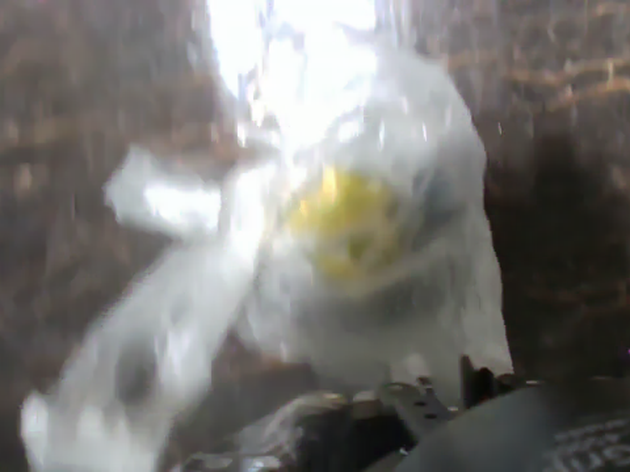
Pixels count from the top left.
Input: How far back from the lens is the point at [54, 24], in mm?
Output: about 360 mm
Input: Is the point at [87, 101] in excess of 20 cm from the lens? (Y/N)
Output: Y
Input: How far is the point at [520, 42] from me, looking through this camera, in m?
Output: about 0.346 m
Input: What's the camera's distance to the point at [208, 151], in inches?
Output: about 14.2 in
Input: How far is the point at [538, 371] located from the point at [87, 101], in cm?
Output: about 31.9 cm
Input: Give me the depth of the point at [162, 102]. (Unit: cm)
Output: about 36.1 cm
